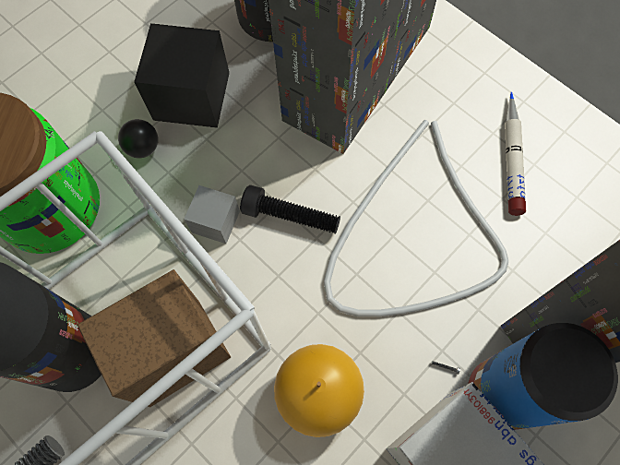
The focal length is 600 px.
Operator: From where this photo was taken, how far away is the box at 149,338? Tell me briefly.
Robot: That's 14.9 inches.
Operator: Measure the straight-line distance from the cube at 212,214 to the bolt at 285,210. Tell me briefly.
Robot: About 2.3 inches.
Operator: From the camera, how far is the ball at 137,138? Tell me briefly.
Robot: Maybe 19.4 inches.
